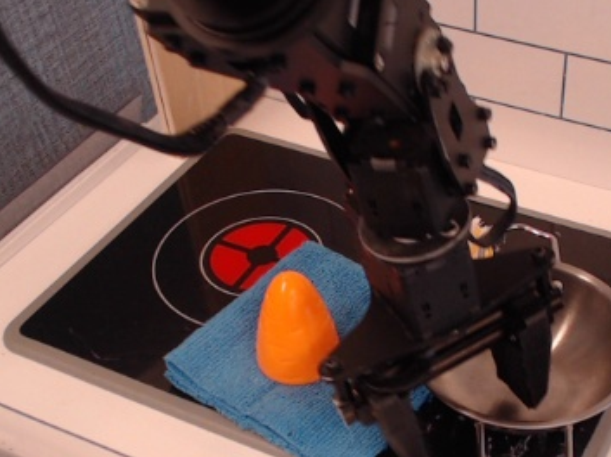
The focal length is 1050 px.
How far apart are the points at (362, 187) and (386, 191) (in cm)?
0.9
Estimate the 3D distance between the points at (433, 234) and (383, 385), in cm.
7.0
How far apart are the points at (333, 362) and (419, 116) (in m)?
0.098
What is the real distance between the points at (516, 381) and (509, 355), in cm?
1.5
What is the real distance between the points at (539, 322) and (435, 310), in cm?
4.9
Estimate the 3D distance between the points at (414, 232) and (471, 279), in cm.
3.6
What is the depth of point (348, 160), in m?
0.348
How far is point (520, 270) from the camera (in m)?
0.410
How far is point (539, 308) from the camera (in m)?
0.414
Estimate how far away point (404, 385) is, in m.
0.410
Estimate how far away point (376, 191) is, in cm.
35.2
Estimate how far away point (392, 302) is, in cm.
40.3
